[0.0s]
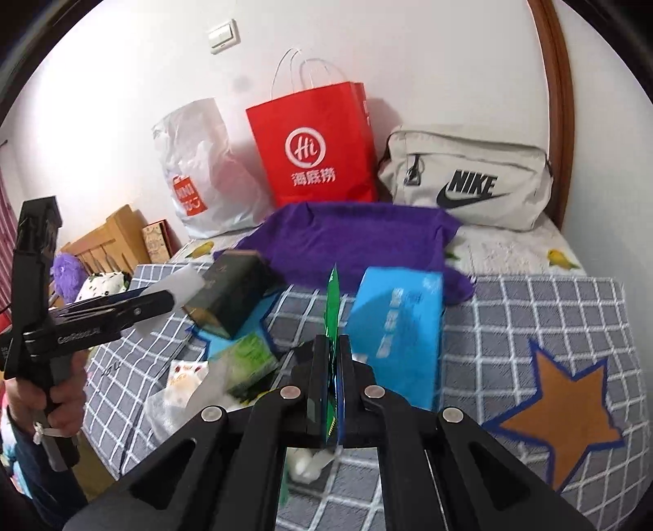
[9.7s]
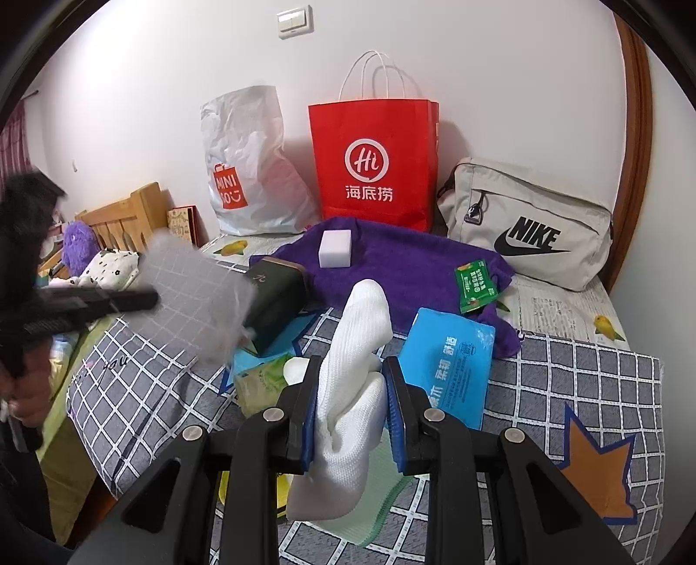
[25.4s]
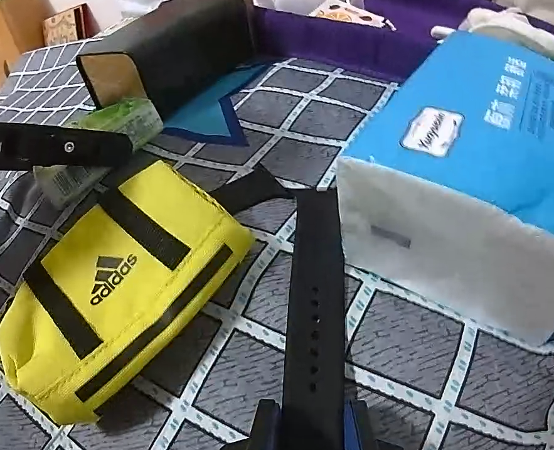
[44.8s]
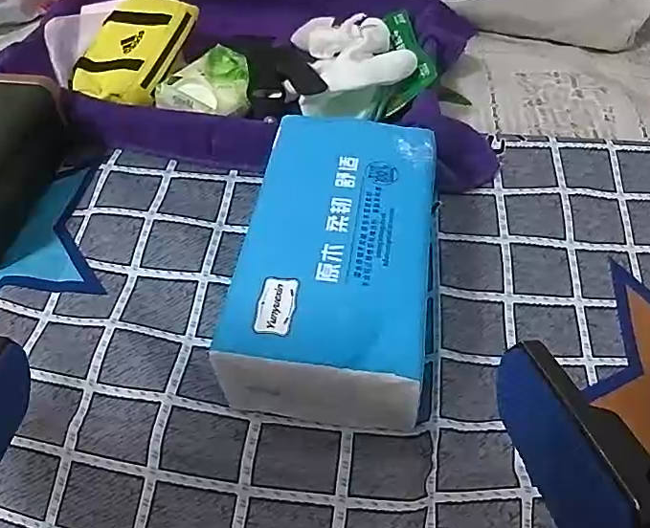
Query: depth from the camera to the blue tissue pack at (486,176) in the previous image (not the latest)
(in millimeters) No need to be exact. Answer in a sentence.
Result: The photo places the blue tissue pack at (486,176) in the previous image (not the latest) at a depth of 103 millimetres.
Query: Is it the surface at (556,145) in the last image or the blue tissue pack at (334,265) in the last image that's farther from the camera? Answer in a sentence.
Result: Out of the surface at (556,145) in the last image and the blue tissue pack at (334,265) in the last image, the one further from the camera is the surface at (556,145) in the last image.
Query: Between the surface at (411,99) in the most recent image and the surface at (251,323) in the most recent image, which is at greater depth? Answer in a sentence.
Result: Between the surface at (411,99) in the most recent image and the surface at (251,323) in the most recent image, the more distant from the lens is the surface at (411,99) in the most recent image.
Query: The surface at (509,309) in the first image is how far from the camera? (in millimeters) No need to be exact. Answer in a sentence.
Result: The distance from the camera to the surface at (509,309) in the first image is 251 millimetres.
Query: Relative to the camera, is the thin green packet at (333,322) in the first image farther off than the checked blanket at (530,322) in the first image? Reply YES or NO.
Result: NO.
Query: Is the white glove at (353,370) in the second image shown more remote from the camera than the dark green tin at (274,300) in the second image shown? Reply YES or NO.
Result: NO.
